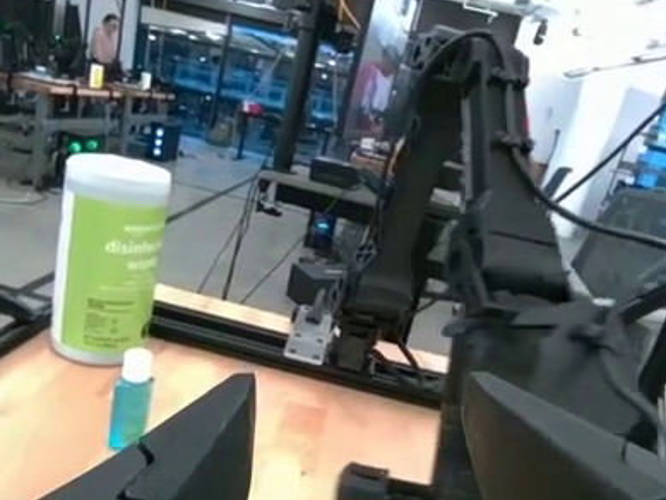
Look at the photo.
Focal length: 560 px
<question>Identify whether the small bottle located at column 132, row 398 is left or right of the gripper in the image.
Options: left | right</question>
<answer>left</answer>
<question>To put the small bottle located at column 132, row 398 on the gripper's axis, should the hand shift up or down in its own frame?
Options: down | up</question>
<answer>down</answer>
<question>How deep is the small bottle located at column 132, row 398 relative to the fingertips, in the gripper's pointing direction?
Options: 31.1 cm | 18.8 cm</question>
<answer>31.1 cm</answer>
